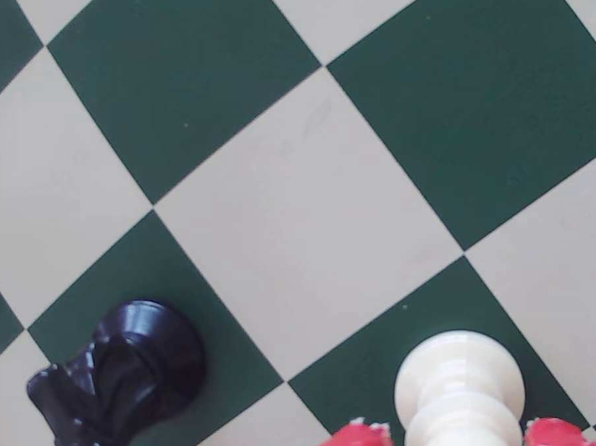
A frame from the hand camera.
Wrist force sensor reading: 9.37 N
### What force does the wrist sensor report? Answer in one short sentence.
The wrist sensor reports a force of 9.37 N.

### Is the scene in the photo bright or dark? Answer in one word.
Bright

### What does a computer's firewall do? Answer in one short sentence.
A firewall filters network traffic to block unwanted connections.

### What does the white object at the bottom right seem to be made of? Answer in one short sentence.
It seems to be made of plastic.

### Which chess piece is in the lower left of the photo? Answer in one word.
Knight

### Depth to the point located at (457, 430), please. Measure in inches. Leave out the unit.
4.0

